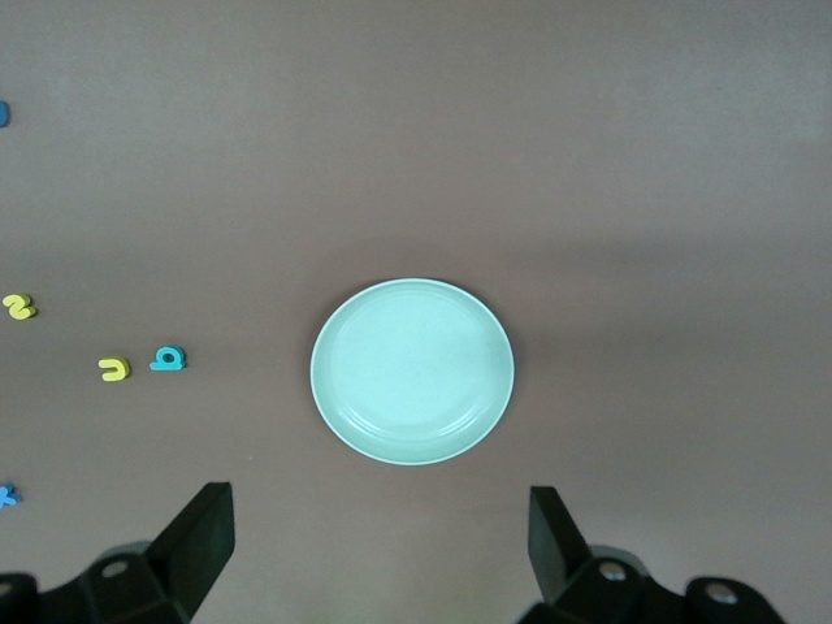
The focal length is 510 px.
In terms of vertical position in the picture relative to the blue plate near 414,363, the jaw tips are further down.
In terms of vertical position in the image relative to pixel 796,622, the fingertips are further up.
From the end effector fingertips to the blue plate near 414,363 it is 34.5 cm.
